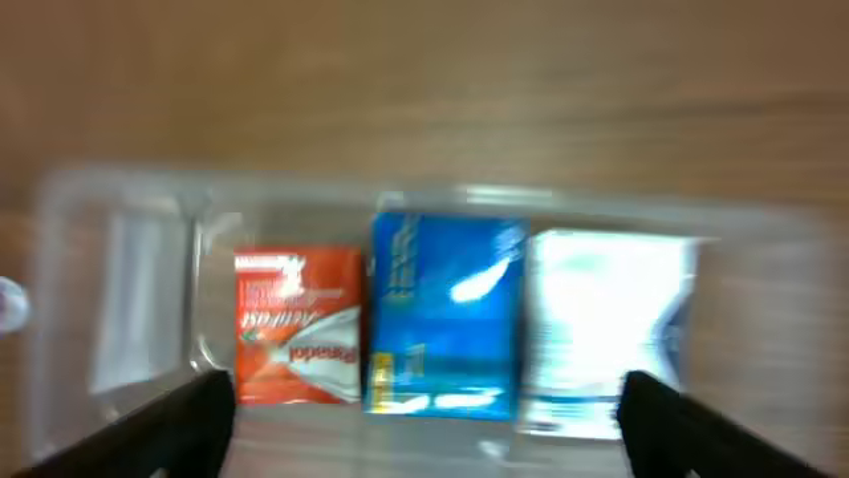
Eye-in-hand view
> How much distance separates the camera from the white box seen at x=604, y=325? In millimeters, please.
221 millimetres
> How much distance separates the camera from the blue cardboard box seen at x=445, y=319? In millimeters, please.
232 millimetres
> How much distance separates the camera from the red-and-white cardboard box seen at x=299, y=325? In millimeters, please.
232 millimetres
